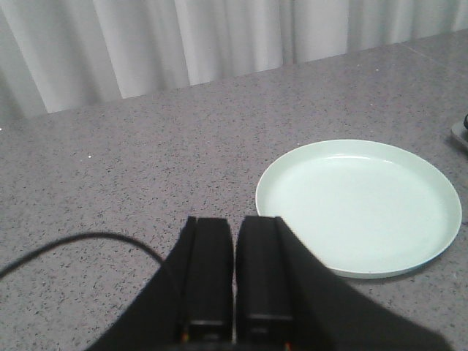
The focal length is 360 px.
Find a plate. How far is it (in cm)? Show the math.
Location: (369, 206)
Opposite edges: (293, 149), (433, 257)
Size in the image = sqrt((433 - 293)**2 + (257 - 149)**2) = 177 px
True size ~ 17.8 cm
Depth = focal length * true size / size in the image = 360 * 17.8 / 177 = 36.2 cm
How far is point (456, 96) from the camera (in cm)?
50.5
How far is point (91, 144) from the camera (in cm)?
52.8
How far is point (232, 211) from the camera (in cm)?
37.5
